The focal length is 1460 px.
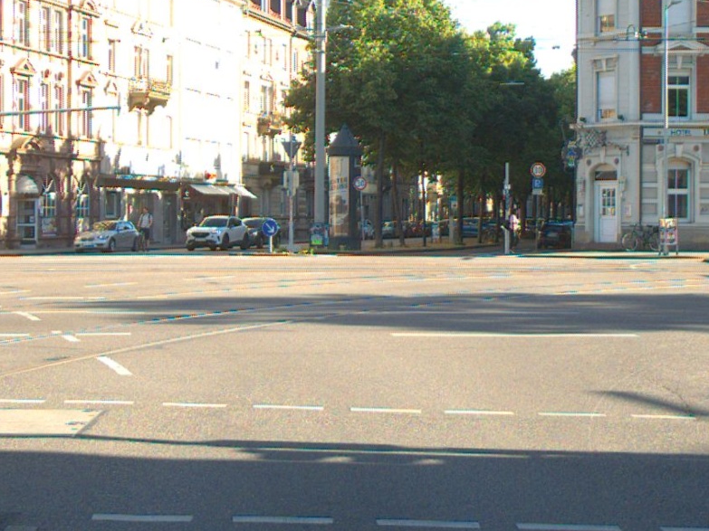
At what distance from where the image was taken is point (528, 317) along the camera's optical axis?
19344 mm

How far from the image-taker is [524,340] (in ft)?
53.1

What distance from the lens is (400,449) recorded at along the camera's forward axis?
9053mm

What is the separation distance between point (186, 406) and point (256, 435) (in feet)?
4.61

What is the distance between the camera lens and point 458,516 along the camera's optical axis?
23.8ft

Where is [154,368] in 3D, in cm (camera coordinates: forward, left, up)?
(1298, 177, -87)

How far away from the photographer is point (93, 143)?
75139 mm

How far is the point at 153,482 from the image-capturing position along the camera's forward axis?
7957 mm

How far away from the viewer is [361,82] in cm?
6823

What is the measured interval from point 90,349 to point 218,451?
599 centimetres

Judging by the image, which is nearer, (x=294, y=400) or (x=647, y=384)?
(x=294, y=400)

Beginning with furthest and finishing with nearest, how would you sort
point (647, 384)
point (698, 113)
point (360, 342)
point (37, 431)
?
point (698, 113) > point (360, 342) > point (647, 384) > point (37, 431)

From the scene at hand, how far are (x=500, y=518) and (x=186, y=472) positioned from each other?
186 cm

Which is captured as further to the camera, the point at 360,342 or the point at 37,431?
the point at 360,342

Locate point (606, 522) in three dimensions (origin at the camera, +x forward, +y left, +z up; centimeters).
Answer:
(726, -124, -120)

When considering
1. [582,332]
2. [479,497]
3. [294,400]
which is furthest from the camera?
[582,332]

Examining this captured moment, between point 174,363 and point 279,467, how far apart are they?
5206mm

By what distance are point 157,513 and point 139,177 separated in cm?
7236

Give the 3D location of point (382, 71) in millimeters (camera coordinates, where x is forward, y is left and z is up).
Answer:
(65989, -1260, 8371)

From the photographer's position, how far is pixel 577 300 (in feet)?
74.0

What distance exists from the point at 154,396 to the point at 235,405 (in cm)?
73

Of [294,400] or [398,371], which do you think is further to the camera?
[398,371]

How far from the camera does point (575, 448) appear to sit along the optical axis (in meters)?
9.17
